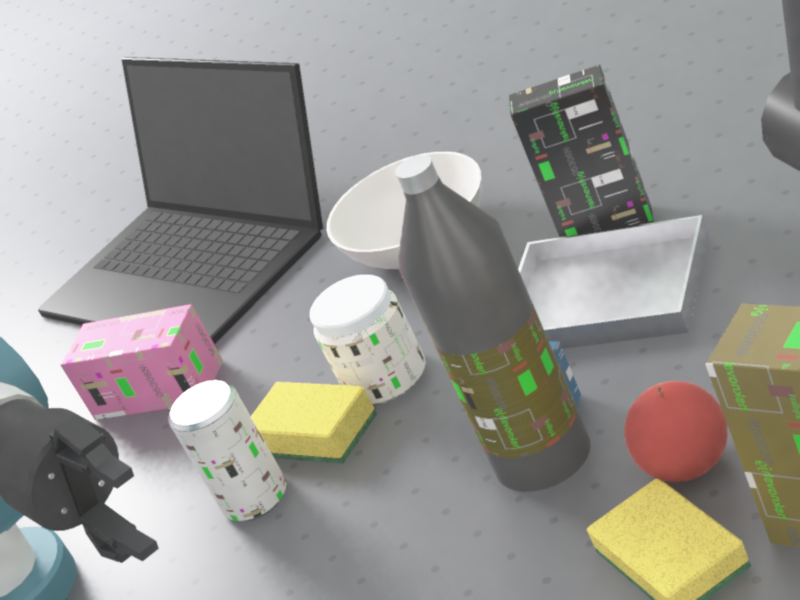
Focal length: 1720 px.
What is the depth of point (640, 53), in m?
2.001
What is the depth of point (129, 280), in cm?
200.6
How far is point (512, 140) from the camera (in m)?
1.952
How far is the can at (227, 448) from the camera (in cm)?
157.9
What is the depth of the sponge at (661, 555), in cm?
133.8
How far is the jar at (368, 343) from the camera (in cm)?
166.6
